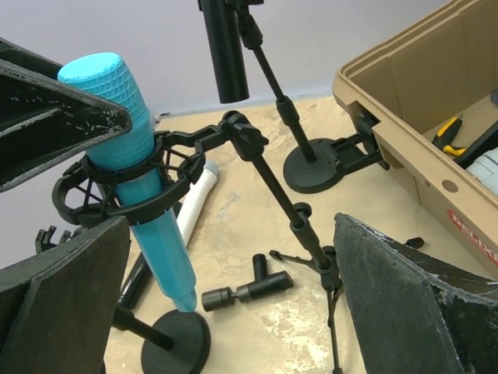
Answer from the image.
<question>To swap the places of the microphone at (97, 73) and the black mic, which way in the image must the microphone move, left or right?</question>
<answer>right</answer>
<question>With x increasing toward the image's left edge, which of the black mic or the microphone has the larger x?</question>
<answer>the microphone</answer>
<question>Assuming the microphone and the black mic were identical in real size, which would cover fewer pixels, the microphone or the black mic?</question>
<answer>the black mic</answer>
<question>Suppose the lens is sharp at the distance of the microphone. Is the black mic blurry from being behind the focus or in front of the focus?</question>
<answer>behind the focus</answer>
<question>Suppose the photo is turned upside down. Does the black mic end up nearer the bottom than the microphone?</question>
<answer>yes</answer>
